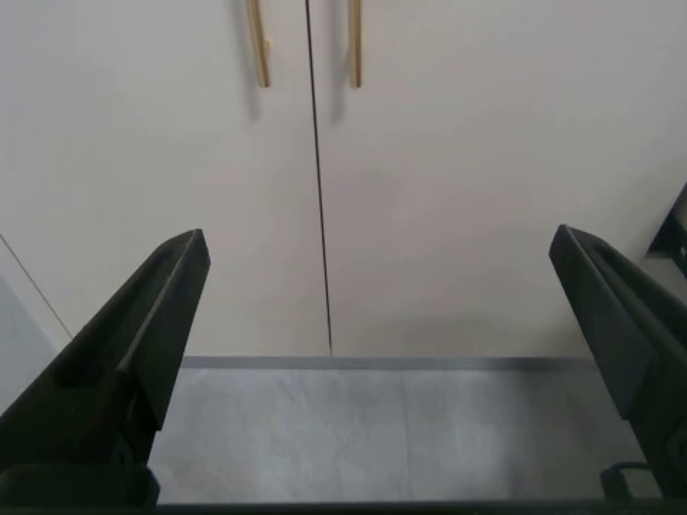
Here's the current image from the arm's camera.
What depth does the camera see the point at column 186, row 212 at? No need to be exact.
0.49 m.
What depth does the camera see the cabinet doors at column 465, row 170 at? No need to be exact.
0.45 m.
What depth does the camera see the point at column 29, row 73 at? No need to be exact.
0.38 m.
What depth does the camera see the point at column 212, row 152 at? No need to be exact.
0.44 m.
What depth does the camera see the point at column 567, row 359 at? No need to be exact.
0.81 m.
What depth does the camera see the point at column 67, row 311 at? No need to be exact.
0.60 m.
